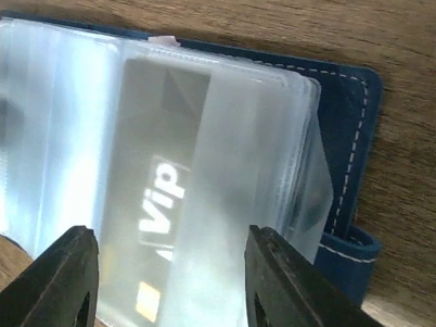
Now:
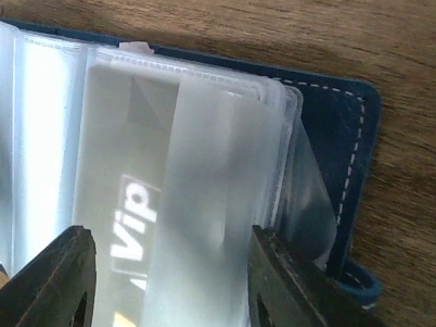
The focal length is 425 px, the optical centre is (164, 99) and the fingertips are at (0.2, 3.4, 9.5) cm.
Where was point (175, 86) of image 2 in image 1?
[206, 77]
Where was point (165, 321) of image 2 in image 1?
[190, 287]
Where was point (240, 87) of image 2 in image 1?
[265, 78]
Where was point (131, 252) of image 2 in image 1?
[158, 226]
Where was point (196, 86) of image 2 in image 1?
[227, 77]
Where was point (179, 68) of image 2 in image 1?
[211, 61]
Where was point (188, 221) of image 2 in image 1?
[214, 197]
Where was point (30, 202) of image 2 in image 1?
[62, 182]
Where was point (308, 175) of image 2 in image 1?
[316, 152]
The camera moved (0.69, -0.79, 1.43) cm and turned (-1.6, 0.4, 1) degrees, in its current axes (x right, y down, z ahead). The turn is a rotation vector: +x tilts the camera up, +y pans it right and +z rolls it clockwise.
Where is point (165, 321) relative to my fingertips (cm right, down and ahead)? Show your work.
Same point in image 1: (190, 287)
Lens distortion: small
Corrected for the turn = (190, 287) rotated by (1.6, -0.4, -1) degrees = (190, 272)
Disparity in y = 272 - 321 = -49 px
Pixels from centre = 272 - 99 = 173 px
Depth = (focal length * move down - pixels from centre * move ahead) / disparity = (425 * (-0.79) - 173 * 1.43) / (-49) = (-335.75 - 247.39) / (-49) = -583.14 / (-49) = 11.9 cm
Right of the camera = (x - centre x) * depth / focal length = (165 - 164) * 11.9 / 425 = 0.0 cm
Down from the camera = (y - centre y) * depth / focal length = (321 - 99) * 11.9 / 425 = 6.2 cm
Offset = (right, down, depth) - fingertips = (0.0, 6.2, 11.9) - (0.2, 3.4, 9.5) = (-0.2, 2.8, 2.4) cm
Would the fingertips close on that exact spot? no
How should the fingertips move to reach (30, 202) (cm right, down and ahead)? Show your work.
Same point in image 1: (62, 182)
Lens distortion: small
Corrected for the turn = (62, 182) rotated by (1.6, -0.4, -1) degrees = (61, 172)
Disparity in x = 61 - 30 = 31 px
Pixels from centre = 61 - 164 = -103 px
Depth = (focal length * move right - pixels from centre * move ahead) / disparity = (425 * 0.69 - (-103) * 1.43) / 31 = (293.25 - (-147.29)) / 31 = 440.54 / 31 = 14.2 cm
Right of the camera = (x - centre x) * depth / focal length = (30 - 164) * 14.2 / 425 = -4.5 cm
Down from the camera = (y - centre y) * depth / focal length = (202 - 99) * 14.2 / 425 = 3.4 cm
Offset = (right, down, depth) - fingertips = (-4.5, 3.4, 14.2) - (0.2, 3.4, 9.5) = (-4.7, 0.0, 4.7) cm
Would the fingertips close on that exact spot? no
